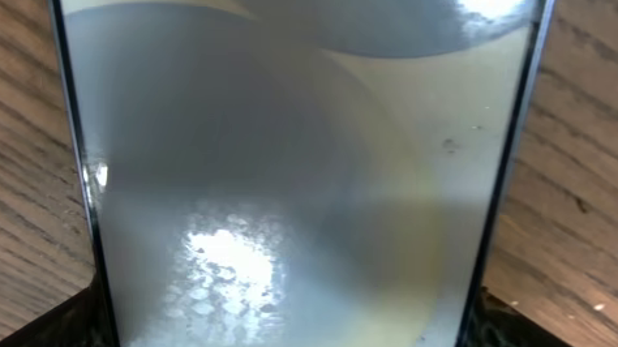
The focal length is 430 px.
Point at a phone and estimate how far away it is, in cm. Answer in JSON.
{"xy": [297, 58], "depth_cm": 7.0}
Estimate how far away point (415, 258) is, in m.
0.083
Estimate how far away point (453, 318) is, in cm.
8.9
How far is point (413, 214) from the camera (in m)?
0.080
